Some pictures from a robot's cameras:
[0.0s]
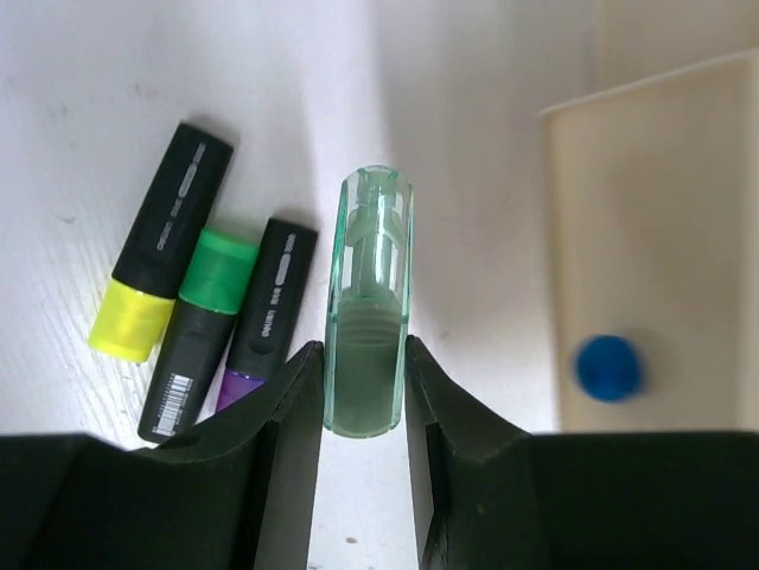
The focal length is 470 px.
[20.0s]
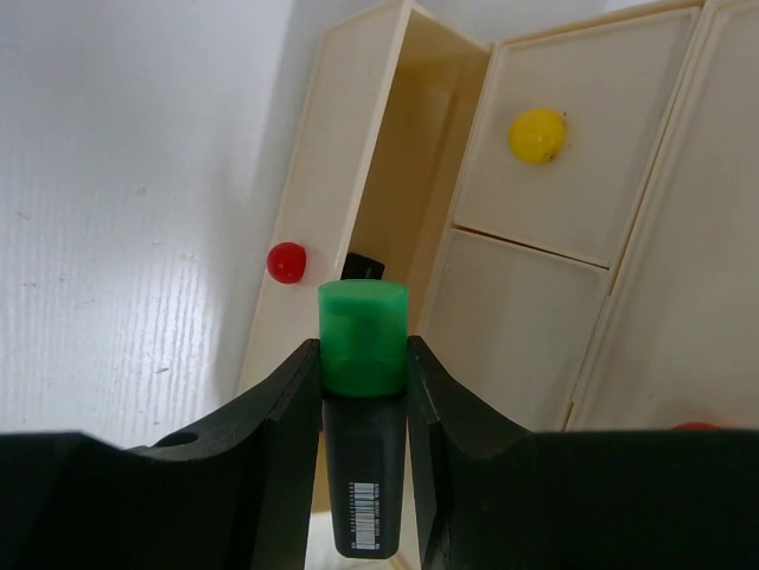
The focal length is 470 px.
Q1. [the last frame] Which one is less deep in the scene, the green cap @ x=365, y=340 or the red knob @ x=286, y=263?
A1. the green cap

